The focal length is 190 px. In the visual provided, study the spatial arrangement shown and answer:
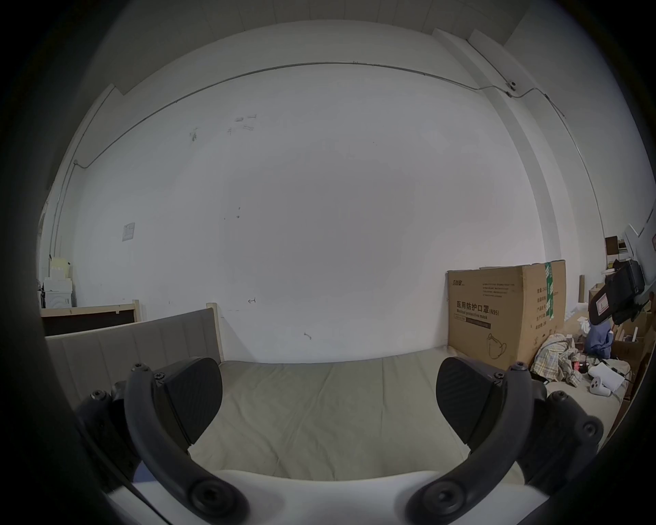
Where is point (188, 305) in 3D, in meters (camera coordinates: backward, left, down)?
(-1.121, 0.987, 0.300)

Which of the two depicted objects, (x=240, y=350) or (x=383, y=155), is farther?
(x=383, y=155)

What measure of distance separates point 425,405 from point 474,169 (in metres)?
1.673

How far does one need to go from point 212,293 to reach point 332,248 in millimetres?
844

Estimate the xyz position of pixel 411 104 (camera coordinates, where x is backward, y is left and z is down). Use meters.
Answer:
(-1.233, -0.735, -1.411)

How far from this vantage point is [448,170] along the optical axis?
1.178 m

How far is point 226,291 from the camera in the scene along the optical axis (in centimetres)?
113.0

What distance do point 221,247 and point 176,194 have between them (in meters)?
0.692

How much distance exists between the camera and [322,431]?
1.545 feet

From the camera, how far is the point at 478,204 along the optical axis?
1153 millimetres

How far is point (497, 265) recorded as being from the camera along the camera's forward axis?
3.641ft

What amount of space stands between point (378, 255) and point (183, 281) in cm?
135.3

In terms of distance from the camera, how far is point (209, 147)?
1.224m

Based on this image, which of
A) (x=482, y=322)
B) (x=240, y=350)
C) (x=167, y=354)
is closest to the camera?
(x=167, y=354)

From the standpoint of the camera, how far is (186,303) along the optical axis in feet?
3.682

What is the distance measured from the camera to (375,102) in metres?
1.239

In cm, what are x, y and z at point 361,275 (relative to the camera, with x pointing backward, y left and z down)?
(-113.2, -19.5, 7.3)

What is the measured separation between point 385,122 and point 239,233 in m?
1.375

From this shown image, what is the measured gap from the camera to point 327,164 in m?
1.192

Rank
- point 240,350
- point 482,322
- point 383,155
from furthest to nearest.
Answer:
1. point 383,155
2. point 240,350
3. point 482,322

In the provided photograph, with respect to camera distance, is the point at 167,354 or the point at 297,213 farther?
the point at 297,213

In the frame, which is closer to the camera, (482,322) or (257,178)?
(482,322)

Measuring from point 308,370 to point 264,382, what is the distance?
9.97 inches
